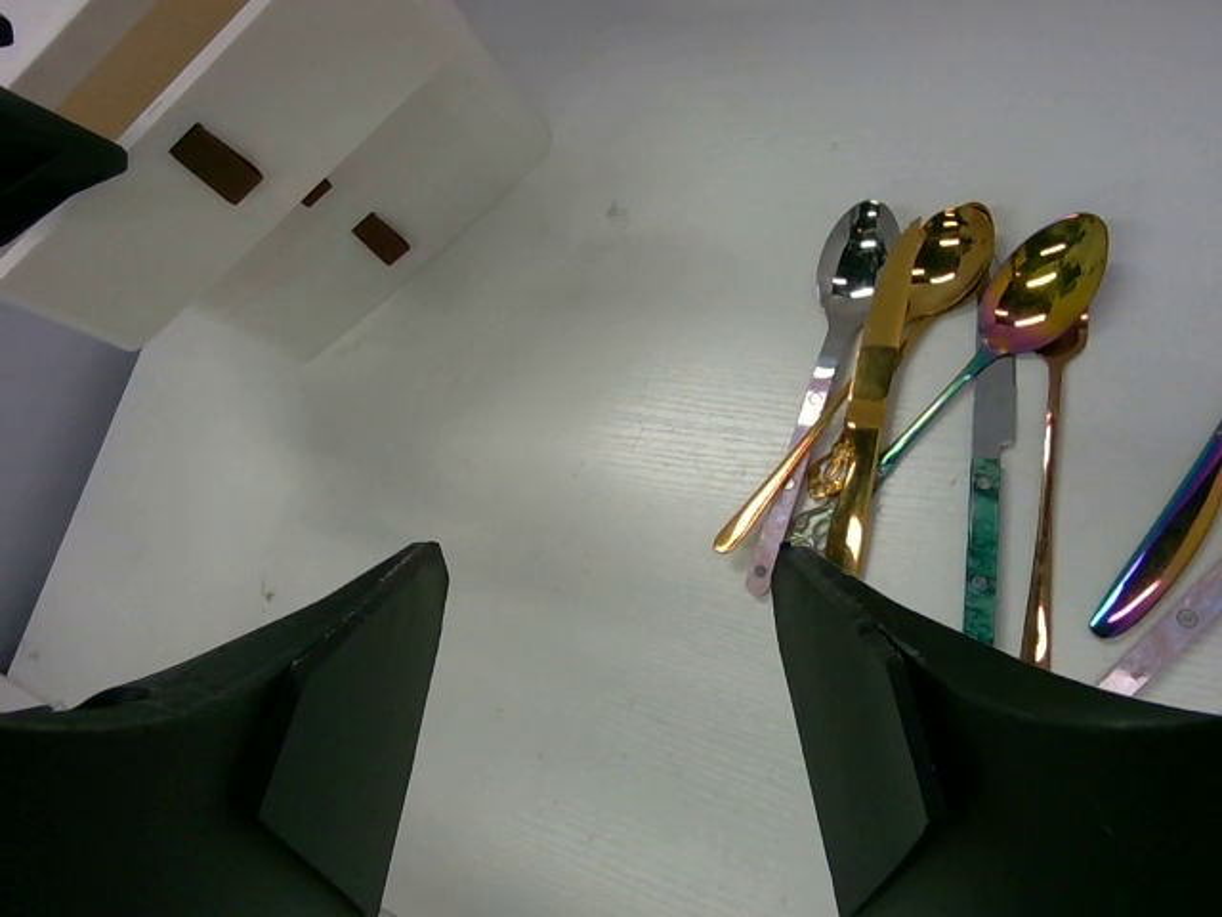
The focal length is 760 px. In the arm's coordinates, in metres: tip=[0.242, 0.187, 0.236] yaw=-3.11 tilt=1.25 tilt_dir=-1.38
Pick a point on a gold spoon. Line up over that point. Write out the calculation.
Gold spoon: pixel (957, 253)
Going straight down, the gripper lands at: (834, 659)
Error right in the image ≈ 0.083 m
Error up in the image ≈ 0.183 m
Image right, in the arm's axes = (cos(yaw), sin(yaw)) = (cos(-3.11), sin(-3.11)) = (-1.000, -0.032)
Image up, in the arm's axes = (-sin(yaw), cos(yaw)) = (0.032, -1.000)
Move = error right × image right + error up × image up = 0.083 × (-1.000, -0.032) + 0.183 × (0.032, -1.000) = (-0.077, -0.186) m
New position = tip + move = (0.242, 0.187) + (-0.077, -0.186) = (0.165, 0.001) m
Distance to move = √((-0.077)² + (-0.186)²) = 0.201 m
Lined up already (within 0.02 m)? 0.201 ≥ 0.02, so no
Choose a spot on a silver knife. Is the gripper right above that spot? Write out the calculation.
Silver knife: pixel (995, 409)
Going straight down, the gripper lands at: (834, 659)
Error right in the image ≈ 0.086 m
Error up in the image ≈ 0.108 m
Image right, in the arm's axes = (cos(yaw), sin(yaw)) = (cos(-3.11), sin(-3.11)) = (-1.000, -0.032)
Image up, in the arm's axes = (-sin(yaw), cos(yaw)) = (0.032, -1.000)
Move = error right × image right + error up × image up = 0.086 × (-1.000, -0.032) + 0.108 × (0.032, -1.000) = (-0.083, -0.111) m
New position = tip + move = (0.242, 0.187) + (-0.083, -0.111) = (0.159, 0.076) m
Distance to move = √((-0.083)² + (-0.111)²) = 0.139 m
Lined up (within 0.02 m)? 0.139 ≥ 0.02, so no
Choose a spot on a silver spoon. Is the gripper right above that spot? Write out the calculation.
Silver spoon: pixel (867, 230)
Going straight down, the gripper lands at: (834, 659)
Error right in the image ≈ 0.045 m
Error up in the image ≈ 0.208 m
Image right, in the arm's axes = (cos(yaw), sin(yaw)) = (cos(-3.11), sin(-3.11)) = (-1.000, -0.032)
Image up, in the arm's axes = (-sin(yaw), cos(yaw)) = (0.032, -1.000)
Move = error right × image right + error up × image up = 0.045 × (-1.000, -0.032) + 0.208 × (0.032, -1.000) = (-0.038, -0.209) m
New position = tip + move = (0.242, 0.187) + (-0.038, -0.209) = (0.204, -0.022) m
Distance to move = √((-0.038)² + (-0.209)²) = 0.212 m
Lined up (within 0.02 m)? 0.212 ≥ 0.02, so no
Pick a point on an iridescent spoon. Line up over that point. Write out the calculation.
Iridescent spoon: pixel (1041, 291)
Going straight down, the gripper lands at: (834, 659)
Error right in the image ≈ 0.112 m
Error up in the image ≈ 0.152 m
Image right, in the arm's axes = (cos(yaw), sin(yaw)) = (cos(-3.11), sin(-3.11)) = (-1.000, -0.032)
Image up, in the arm's axes = (-sin(yaw), cos(yaw)) = (0.032, -1.000)
Move = error right × image right + error up × image up = 0.112 × (-1.000, -0.032) + 0.152 × (0.032, -1.000) = (-0.107, -0.156) m
New position = tip + move = (0.242, 0.187) + (-0.107, -0.156) = (0.135, 0.031) m
Distance to move = √((-0.107)² + (-0.156)²) = 0.189 m
Lined up already (within 0.02 m)? 0.189 ≥ 0.02, so no
